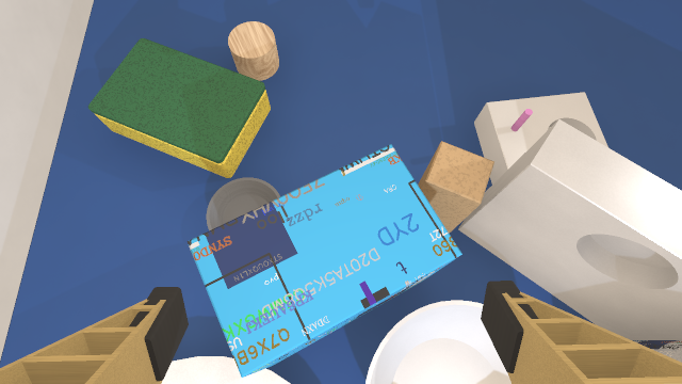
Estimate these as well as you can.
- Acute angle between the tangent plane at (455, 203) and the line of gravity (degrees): 0
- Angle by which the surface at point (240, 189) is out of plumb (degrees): 39
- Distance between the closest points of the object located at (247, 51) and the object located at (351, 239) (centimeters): 13.0
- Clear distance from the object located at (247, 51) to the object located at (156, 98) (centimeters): 1.6
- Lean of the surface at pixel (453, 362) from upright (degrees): 90
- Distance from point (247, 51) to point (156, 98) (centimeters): 7.3
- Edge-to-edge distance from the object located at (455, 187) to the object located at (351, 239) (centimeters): 0.9
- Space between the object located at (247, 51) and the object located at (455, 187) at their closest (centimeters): 14.5
